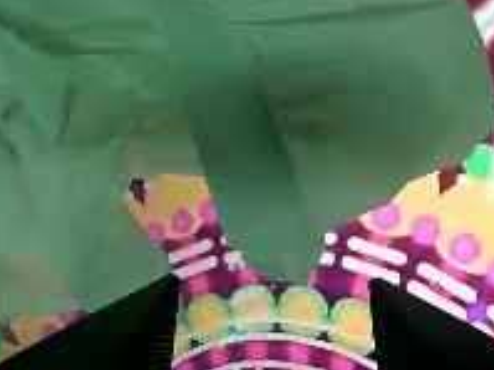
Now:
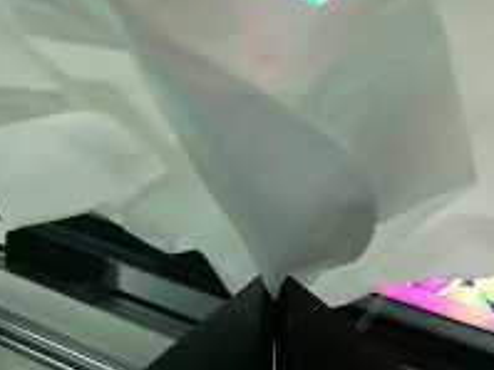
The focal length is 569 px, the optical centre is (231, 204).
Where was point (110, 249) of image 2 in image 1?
out of view
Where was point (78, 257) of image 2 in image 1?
out of view
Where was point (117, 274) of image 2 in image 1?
out of view
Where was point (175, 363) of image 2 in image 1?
on the gripper
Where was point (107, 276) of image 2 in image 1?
out of view
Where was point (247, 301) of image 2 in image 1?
on the gripper
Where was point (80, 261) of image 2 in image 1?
out of view
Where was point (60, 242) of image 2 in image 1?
out of view
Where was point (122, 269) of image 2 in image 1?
out of view
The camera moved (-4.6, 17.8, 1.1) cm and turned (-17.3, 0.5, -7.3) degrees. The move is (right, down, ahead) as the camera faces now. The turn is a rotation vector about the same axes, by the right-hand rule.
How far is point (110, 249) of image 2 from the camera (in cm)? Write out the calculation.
In image 1: out of view, so can't triangulate
Depth by eye: about 47.4 cm
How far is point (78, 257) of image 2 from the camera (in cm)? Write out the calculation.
In image 1: out of view, so can't triangulate
Depth by eye: about 48.7 cm
